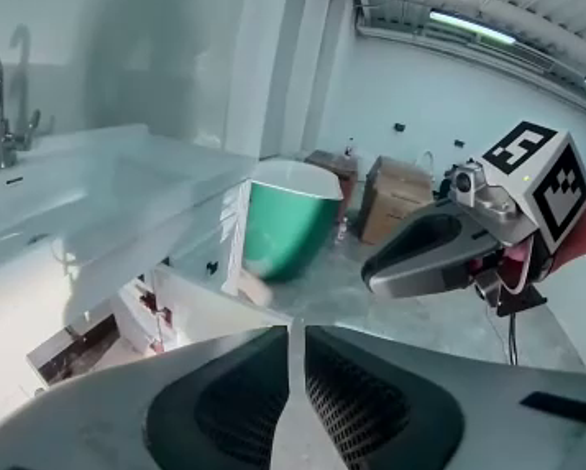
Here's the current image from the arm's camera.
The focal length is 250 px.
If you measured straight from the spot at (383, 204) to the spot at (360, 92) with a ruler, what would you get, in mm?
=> around 2835 millimetres
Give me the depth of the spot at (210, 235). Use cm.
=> around 58.5 centimetres
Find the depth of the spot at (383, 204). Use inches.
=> around 74.1 inches
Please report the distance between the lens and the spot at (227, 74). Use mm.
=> around 1275 millimetres
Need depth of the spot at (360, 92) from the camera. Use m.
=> around 3.687 metres
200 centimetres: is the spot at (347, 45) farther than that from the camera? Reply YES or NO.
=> YES
